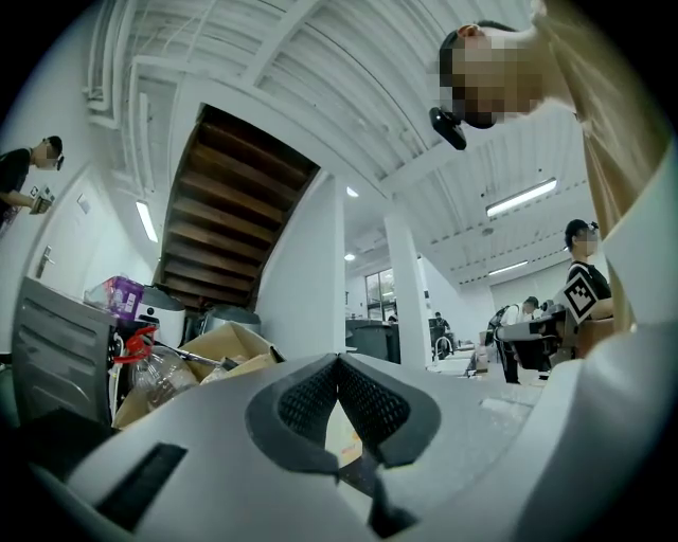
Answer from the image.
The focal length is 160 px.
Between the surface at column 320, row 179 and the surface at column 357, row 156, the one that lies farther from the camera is the surface at column 320, row 179.
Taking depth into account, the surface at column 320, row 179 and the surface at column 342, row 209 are 0.7m apart.
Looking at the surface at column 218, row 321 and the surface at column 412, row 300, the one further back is the surface at column 412, row 300.
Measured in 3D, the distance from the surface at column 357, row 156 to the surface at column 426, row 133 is 0.8m.
